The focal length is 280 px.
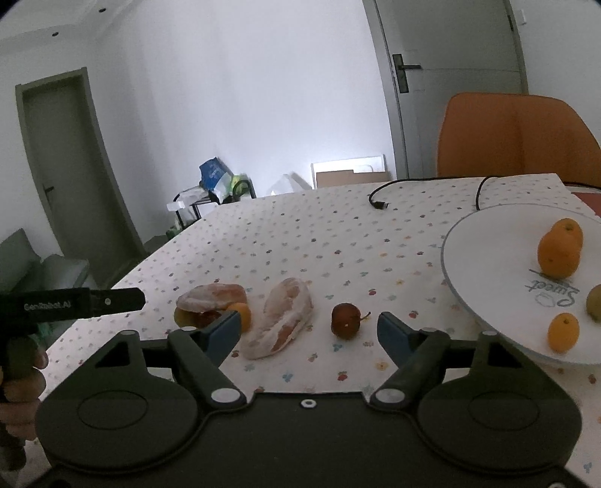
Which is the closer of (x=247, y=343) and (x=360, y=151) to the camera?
(x=247, y=343)

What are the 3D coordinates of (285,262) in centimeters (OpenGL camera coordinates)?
(-2.7, -1.5, -31.0)

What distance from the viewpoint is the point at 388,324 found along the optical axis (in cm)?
11.5

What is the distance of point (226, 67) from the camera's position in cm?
152.1

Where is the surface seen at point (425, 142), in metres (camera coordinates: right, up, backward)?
(0.650, 0.602, -1.413)

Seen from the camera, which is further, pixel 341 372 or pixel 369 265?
pixel 369 265

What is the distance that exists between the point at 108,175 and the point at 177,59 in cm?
124.0

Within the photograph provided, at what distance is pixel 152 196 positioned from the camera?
7.459 ft

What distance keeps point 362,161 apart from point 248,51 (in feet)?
3.391

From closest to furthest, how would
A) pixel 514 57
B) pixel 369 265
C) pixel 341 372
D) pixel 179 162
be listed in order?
1. pixel 341 372
2. pixel 369 265
3. pixel 514 57
4. pixel 179 162

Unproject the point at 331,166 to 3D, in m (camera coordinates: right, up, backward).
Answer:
(0.128, 0.510, -1.667)

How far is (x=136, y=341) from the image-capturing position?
7.4 cm

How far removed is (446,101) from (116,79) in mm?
2658

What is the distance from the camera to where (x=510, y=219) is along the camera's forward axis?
22.3cm

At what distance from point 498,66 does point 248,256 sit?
1.652 m

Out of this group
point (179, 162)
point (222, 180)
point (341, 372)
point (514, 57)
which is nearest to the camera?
point (341, 372)

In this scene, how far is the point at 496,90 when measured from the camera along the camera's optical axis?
110.3 centimetres

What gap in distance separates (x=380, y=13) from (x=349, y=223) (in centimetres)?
149.8

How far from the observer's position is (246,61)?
4.836ft

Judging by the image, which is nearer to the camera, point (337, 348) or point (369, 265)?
point (337, 348)

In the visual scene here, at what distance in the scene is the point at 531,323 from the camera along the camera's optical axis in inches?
5.80

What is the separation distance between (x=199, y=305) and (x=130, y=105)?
2552 millimetres

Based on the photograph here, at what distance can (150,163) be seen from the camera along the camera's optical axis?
209.3cm
